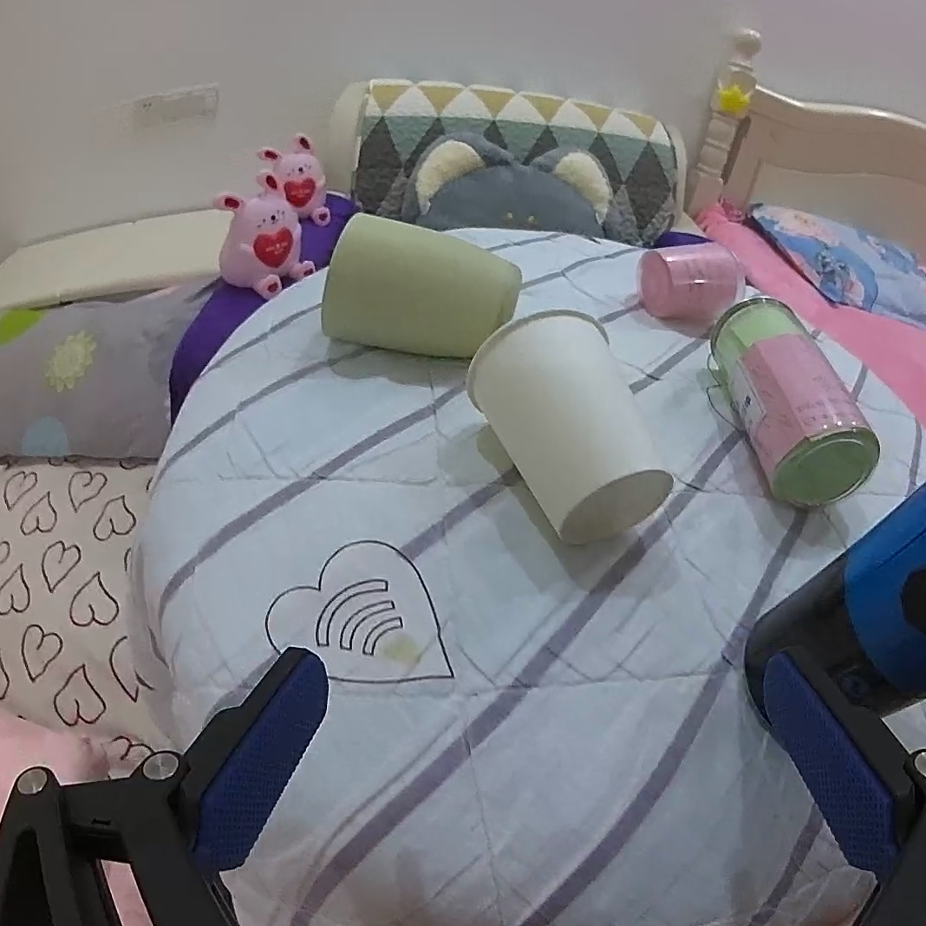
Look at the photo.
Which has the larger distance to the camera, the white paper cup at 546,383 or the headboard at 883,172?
headboard

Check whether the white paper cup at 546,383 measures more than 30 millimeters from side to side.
yes

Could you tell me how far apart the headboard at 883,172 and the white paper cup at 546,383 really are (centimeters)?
157.4

